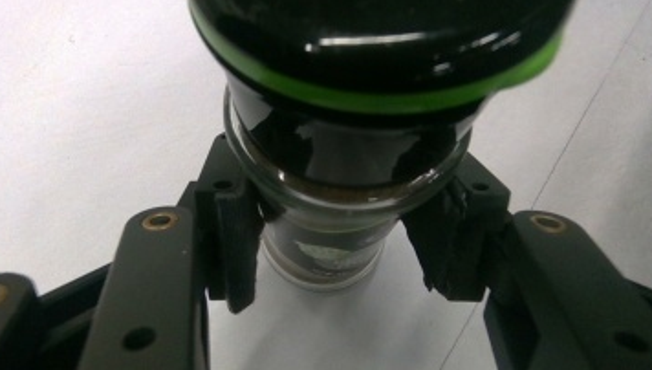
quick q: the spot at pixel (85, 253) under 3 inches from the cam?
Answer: no
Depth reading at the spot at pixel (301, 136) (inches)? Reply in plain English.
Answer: 1.6 inches, roughly.
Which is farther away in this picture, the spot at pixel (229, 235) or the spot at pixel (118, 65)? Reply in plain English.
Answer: The spot at pixel (118, 65) is more distant.
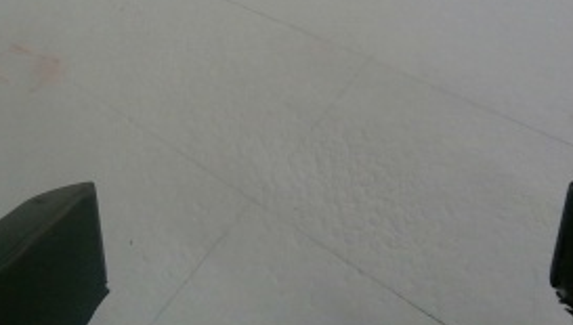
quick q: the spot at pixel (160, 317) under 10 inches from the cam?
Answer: yes
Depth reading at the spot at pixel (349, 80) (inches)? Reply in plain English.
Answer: 8.8 inches, roughly.
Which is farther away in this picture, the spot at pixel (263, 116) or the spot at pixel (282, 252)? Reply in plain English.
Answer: The spot at pixel (263, 116) is more distant.
